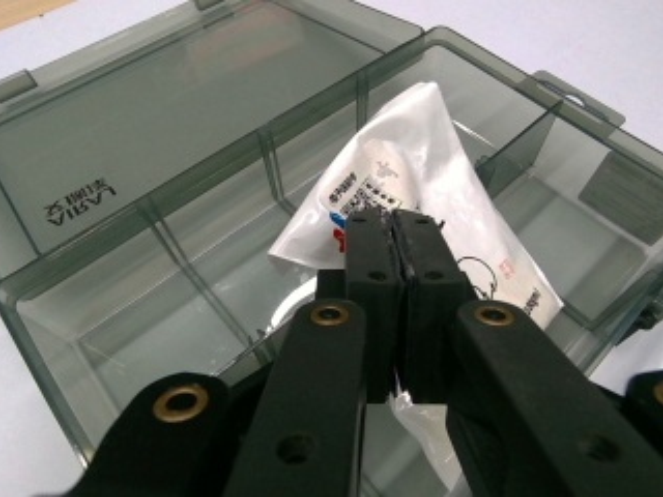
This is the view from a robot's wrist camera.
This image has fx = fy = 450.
distance from camera to the open grey box at <125, 125>: 22.0 cm
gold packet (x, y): can't see any gold packet
white packet position in the image: <407, 164>
which farther the spot at <54, 156> vs the spot at <581, 402>: the spot at <54, 156>
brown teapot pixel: not in the image
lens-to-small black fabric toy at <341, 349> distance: not in view
Euclidean the spot at <210, 230>–the spot at <599, 52>: 23.5 cm
